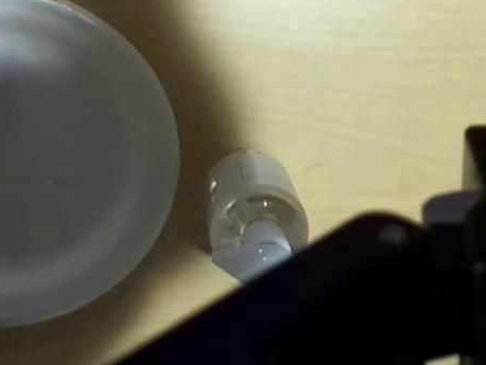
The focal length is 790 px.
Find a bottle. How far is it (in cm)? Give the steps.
Pixel: (256, 216)
Edges: (209, 230), (294, 192)
Size in pixels = √((294 - 209)² + (230 - 192)²) = 93 px
Physical size ≈ 5.3 cm
Depth = focal length · physical size / size in pixels = 790 · 5.3 / 93 = 45.0 cm
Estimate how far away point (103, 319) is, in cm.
54.6
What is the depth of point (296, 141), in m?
0.56
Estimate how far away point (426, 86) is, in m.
0.57
